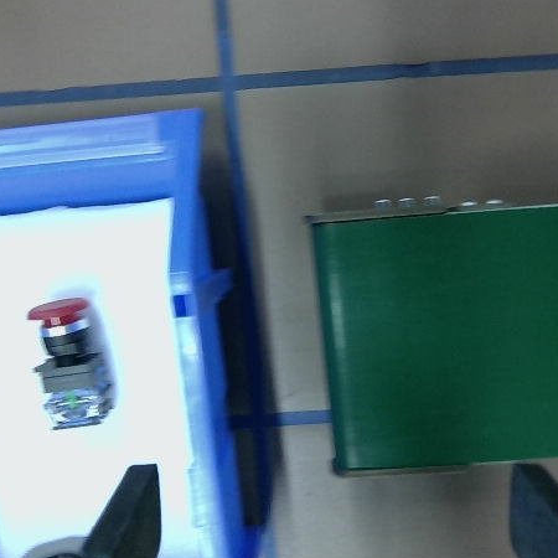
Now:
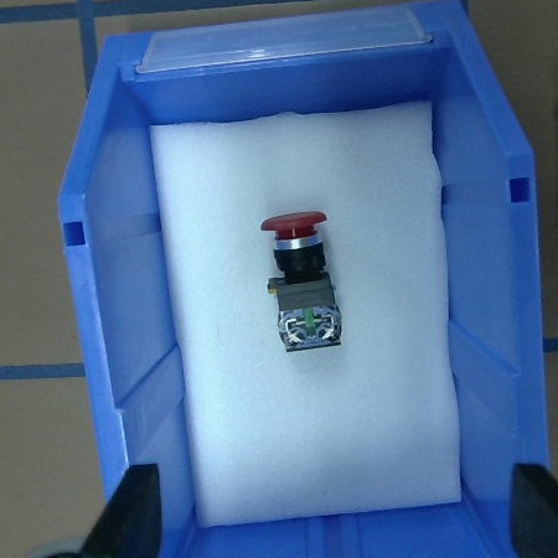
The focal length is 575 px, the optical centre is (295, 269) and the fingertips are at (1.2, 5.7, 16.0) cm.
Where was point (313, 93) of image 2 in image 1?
[76, 192]
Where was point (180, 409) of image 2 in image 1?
out of view
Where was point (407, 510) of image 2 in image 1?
out of view
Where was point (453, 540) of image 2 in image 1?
out of view
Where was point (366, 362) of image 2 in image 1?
[128, 438]
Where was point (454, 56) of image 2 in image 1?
[177, 167]
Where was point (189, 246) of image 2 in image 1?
out of view
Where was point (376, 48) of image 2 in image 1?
[115, 158]
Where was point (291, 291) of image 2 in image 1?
[55, 374]
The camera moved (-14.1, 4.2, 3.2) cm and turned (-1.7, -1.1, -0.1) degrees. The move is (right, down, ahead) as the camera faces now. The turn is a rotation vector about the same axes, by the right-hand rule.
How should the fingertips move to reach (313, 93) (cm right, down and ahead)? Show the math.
Same point in image 1: (76, 192)
Lens distortion: small
With the camera's turn undone = (76, 192) rotated by (1.7, 1.1, 0.1) degrees = (88, 175)
Disparity in x = 88 - 313 = -225 px
Pixels from centre = 88 - 295 = -207 px
Depth = (focal length × move right - pixels from centre × move ahead) / disparity = (575 × (-14.1) - (-207) × 3.2) / (-225) = (-8107.5 - (-662.4)) / (-225) = -7445.1 / (-225) = 33.1 cm
Right of the camera = (x - centre x) × depth / focal length = (313 - 295) × 33.1 / 575 = 1.0 cm
Down from the camera = (y - centre y) × depth / focal length = (93 - 269) × 33.1 / 575 = -10.1 cm
Offset = (right, down, depth) - fingertips = (1.0, -10.1, 33.1) - (1.2, 5.7, 16.0) = (-0.2, -15.8, 17.1) cm
Would closing now pinch that exact spot? no
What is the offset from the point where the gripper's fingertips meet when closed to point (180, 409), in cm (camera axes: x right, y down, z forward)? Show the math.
Same point in image 1: out of view, so can't triangulate
Estimated depth ≈ 35.5 cm
Right of the camera = (x - centre x) × depth / focal length = (180 - 295) × 35.5 / 575 = -7.1 cm
Down from the camera = (y - centre y) × depth / focal length = (409 - 269) × 35.5 / 575 = 8.6 cm
Offset = (right, down, depth) - fingertips = (-7.1, 8.6, 35.5) - (1.2, 5.7, 16.0) = (-8.3, 2.9, 19.5) cm
Would closing now pinch that exact spot? no
